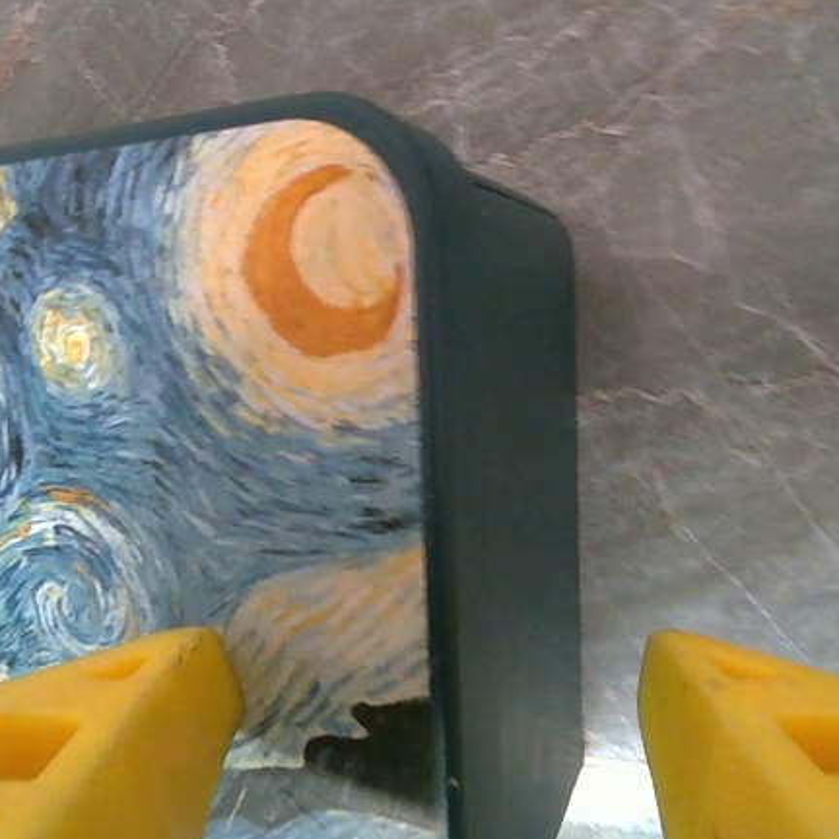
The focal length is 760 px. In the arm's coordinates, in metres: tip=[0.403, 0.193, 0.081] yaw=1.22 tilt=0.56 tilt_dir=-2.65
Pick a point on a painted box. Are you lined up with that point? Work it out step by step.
Painted box: at (228, 368)
Going straight down, the gripper lands at: (430, 665)
Gap right in the image ≈ -0.019 m
Gap up in the image ≈ 0.038 m
Image right, in the arm's axes = (cos(yaw), sin(yaw)) = (cos(1.22), sin(1.22)) = (0.344, 0.939)
Image up, in the arm's axes = (-sin(yaw), cos(yaw)) = (-0.939, 0.344)
Move = gap right * image right + gap up * image up = -0.019 * (0.344, 0.939) + 0.038 * (-0.939, 0.344) = (-0.042, -0.005) m
Goal = tip + move = (0.403, 0.193) + (-0.042, -0.005) = (0.361, 0.188) m
Length of the move = sqrt((-0.042)^2 + (-0.005)^2) = 0.042 m
Lined up (within 0.02 m)? 0.042 >= 0.02, so no
